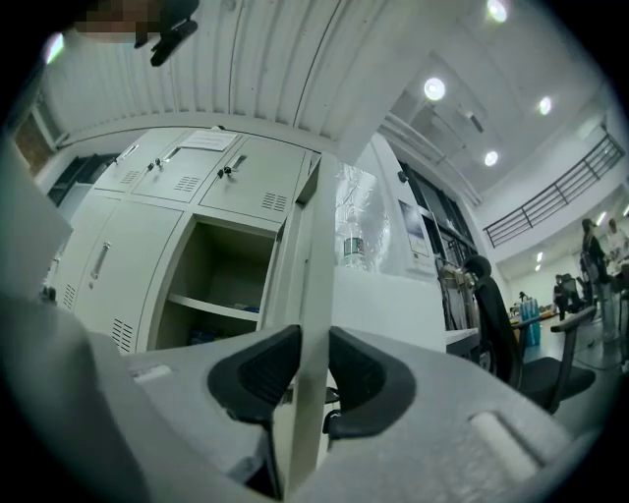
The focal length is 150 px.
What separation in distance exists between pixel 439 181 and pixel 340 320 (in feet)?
16.902

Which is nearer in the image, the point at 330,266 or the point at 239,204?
the point at 330,266

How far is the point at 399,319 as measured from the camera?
0.343 meters

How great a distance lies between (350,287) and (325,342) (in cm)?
24.3

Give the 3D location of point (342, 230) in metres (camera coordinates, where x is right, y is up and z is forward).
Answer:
(0.097, 0.078, 0.526)

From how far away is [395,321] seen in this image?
0.337 m

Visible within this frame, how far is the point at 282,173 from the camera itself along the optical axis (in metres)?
0.498

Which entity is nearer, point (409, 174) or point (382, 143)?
point (382, 143)

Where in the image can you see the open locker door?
[313, 256]

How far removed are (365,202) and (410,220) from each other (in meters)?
1.153

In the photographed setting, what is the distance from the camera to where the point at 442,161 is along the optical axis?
3.024m

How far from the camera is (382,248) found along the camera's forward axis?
59.7cm

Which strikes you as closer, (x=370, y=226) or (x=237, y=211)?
(x=237, y=211)

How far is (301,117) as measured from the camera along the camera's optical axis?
124.8cm

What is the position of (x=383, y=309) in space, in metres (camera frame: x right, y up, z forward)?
(0.170, -0.145, 0.339)

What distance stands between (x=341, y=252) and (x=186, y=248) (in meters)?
0.459

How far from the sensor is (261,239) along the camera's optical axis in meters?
0.448

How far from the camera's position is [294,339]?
0.098 m
